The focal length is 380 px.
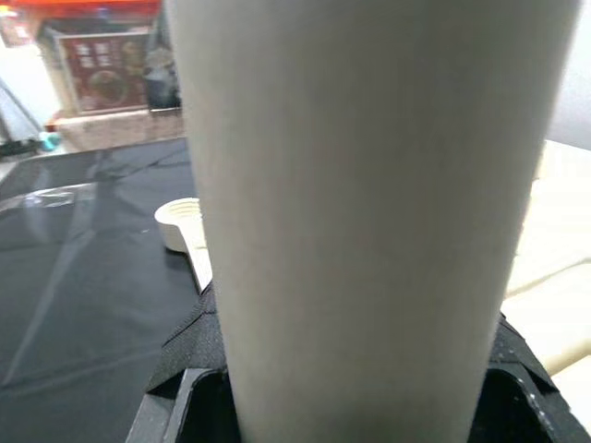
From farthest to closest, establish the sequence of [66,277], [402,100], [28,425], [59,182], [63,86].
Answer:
[63,86] → [59,182] → [66,277] → [28,425] → [402,100]

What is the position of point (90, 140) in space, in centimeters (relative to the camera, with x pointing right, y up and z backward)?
(-56.6, 21.6, -105.7)

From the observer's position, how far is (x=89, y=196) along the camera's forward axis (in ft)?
1.72

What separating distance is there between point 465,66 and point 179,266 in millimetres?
347

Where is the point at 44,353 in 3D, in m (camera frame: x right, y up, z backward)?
(-0.183, -0.103, -0.278)

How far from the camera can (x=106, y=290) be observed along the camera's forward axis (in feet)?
1.10

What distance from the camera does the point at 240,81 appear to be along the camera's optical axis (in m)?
0.04

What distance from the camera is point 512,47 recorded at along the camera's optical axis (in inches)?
1.46

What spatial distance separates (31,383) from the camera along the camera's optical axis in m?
0.26

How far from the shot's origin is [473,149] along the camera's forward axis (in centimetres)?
4.1

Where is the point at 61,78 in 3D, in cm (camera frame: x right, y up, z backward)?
(-62.1, 37.5, -101.2)

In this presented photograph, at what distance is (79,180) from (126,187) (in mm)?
106

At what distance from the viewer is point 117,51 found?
1018 millimetres

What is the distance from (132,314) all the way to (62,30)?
975 millimetres

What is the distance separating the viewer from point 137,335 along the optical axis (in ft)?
0.93

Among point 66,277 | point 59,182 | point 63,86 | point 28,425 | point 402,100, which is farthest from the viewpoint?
point 63,86

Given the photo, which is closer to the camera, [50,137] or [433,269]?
[433,269]

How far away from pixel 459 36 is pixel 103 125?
117.9cm

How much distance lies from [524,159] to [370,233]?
2.0 cm

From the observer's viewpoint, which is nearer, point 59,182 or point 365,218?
point 365,218

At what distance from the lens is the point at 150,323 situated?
29.4 centimetres

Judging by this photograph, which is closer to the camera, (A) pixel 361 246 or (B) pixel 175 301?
(A) pixel 361 246

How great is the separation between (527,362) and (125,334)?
0.29 m
